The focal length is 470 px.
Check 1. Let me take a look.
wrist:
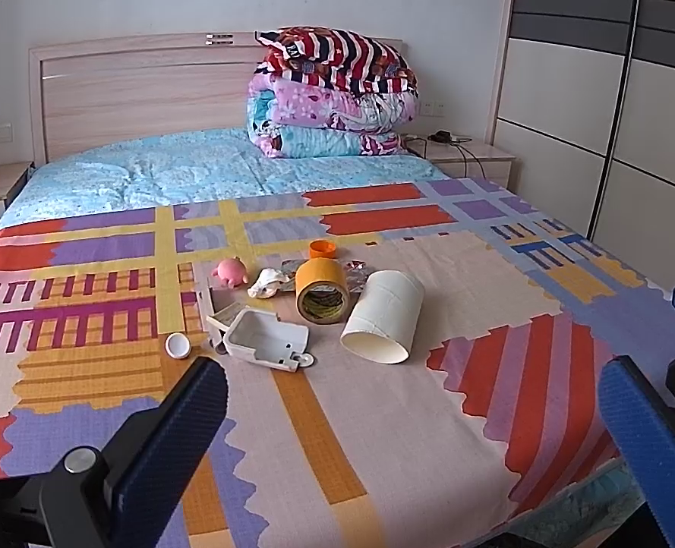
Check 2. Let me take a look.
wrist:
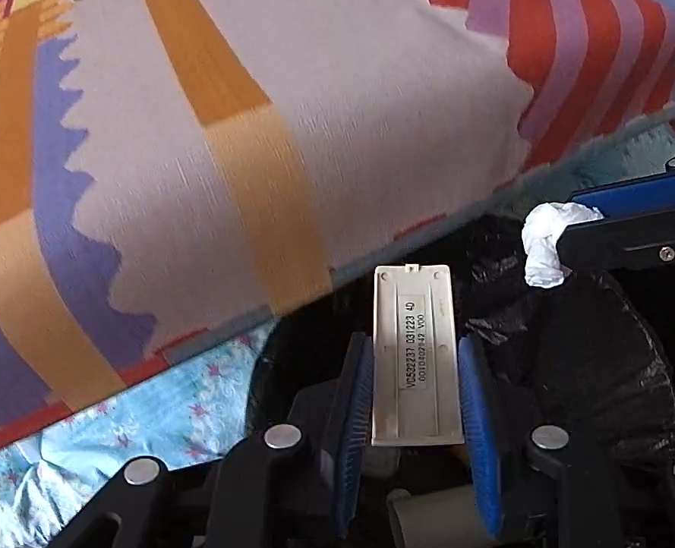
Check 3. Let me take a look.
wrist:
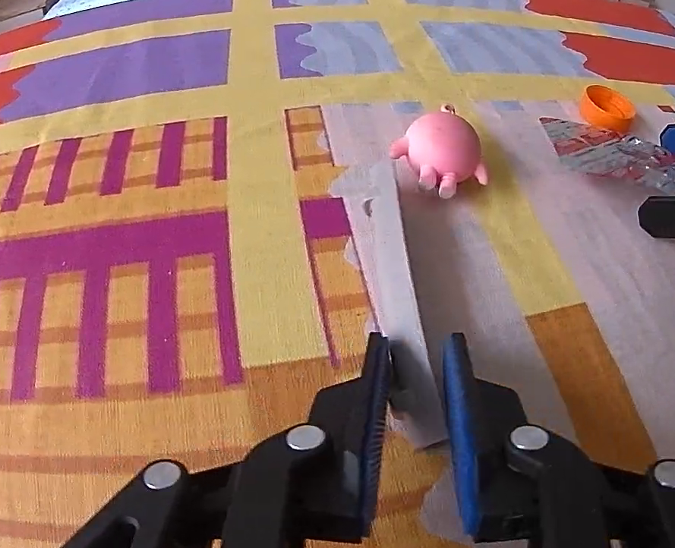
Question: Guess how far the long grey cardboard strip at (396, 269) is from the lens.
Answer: ~14.0 centimeters

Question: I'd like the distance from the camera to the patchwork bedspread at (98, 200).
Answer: ~16.3 centimeters

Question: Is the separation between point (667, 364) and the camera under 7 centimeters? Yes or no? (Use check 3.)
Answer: No

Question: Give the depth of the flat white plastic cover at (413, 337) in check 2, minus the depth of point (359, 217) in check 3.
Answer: -3.1 centimeters

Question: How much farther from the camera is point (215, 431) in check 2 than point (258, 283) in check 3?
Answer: 21.5 centimeters

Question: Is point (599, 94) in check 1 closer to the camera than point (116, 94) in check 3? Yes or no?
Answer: No

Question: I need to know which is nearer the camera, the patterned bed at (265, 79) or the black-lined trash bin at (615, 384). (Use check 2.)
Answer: The patterned bed

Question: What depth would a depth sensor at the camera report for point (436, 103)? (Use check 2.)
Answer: ~16.2 centimeters

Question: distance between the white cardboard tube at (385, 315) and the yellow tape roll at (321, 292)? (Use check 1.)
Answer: ~7.8 centimeters

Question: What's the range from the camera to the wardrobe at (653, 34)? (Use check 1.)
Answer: ~143.7 centimeters

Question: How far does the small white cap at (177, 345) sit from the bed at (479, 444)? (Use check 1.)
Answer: ~24.5 centimeters

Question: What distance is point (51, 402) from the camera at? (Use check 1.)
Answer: ~30.4 centimeters

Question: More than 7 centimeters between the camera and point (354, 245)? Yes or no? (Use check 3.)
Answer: Yes

